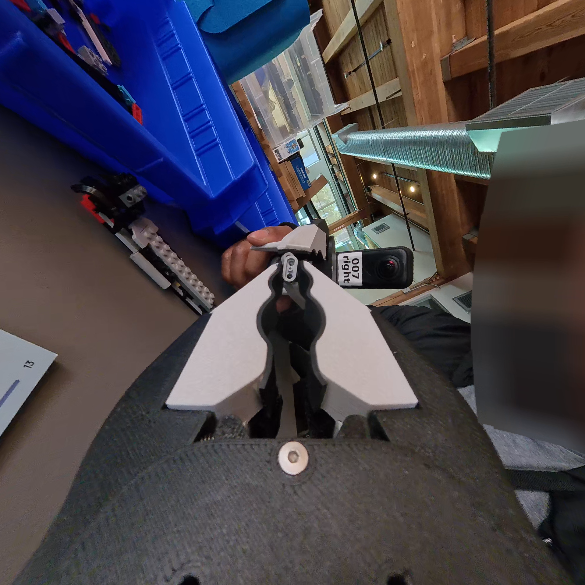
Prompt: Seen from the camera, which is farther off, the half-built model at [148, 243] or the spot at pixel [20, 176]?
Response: The half-built model at [148, 243]

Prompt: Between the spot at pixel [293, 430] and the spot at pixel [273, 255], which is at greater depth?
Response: The spot at pixel [293, 430]

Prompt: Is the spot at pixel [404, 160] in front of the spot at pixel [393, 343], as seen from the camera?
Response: No

